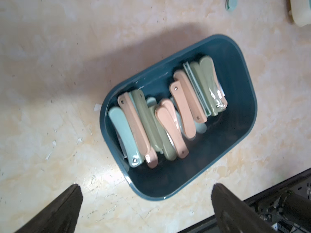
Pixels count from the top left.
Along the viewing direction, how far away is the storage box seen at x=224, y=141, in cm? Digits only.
25.2
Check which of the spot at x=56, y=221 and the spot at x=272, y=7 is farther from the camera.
spot at x=272, y=7
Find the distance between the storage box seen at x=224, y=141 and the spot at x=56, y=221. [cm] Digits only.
25.0
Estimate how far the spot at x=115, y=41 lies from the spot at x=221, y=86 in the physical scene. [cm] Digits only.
21.1
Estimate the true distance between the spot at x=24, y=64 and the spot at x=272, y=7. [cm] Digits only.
50.5
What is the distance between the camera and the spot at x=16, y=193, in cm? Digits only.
18.1
